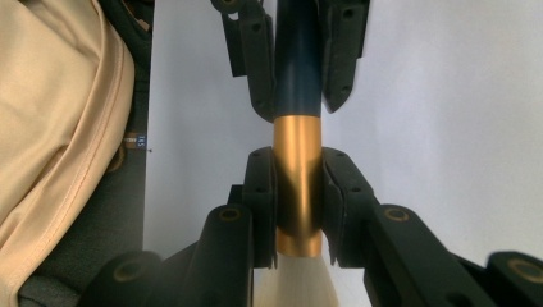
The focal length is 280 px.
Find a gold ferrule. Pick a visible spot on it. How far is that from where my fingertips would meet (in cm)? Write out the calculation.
Where the fingertips would meet: at (293, 169), depth ~ 11.2 cm
Gold ferrule: at (296, 128), depth ~ 8.2 cm
Forward = object depth - fingertip depth = 8.2 - 11.2 = -3.0 cm
Right of the fingertips ~ -0.1 cm
Down from the fingertips ~ -1.4 cm
Total distance = sqrt(forward**2 + right**2 + down**2) = sqrt((-3.0)**2 + (-0.1)**2 + (-1.4)**2) = 3.3 cm
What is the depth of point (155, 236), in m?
0.159
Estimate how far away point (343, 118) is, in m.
0.158
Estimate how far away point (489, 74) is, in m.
0.154
